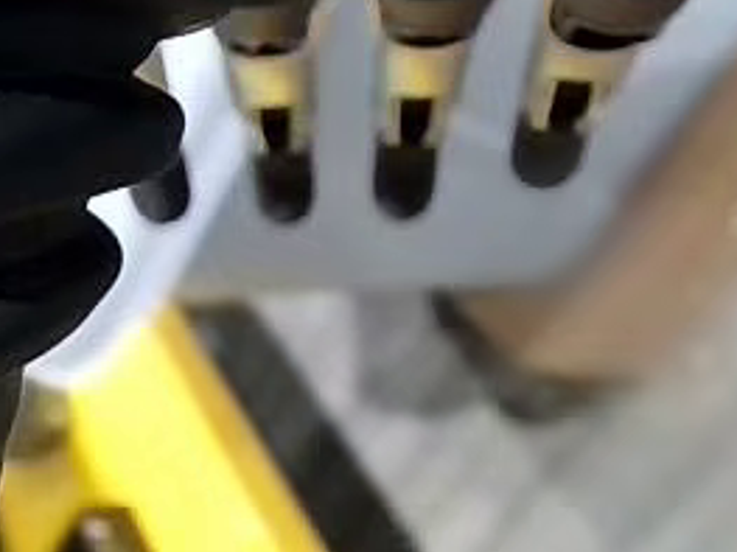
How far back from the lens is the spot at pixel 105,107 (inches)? about 2.4 inches
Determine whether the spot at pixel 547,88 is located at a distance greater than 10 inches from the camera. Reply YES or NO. NO
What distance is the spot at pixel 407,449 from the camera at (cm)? about 74.7 centimetres
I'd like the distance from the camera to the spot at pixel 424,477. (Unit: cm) about 73.3 centimetres
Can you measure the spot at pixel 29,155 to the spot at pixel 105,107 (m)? about 0.008 metres
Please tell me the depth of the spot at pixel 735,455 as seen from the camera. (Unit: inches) about 22.7 inches
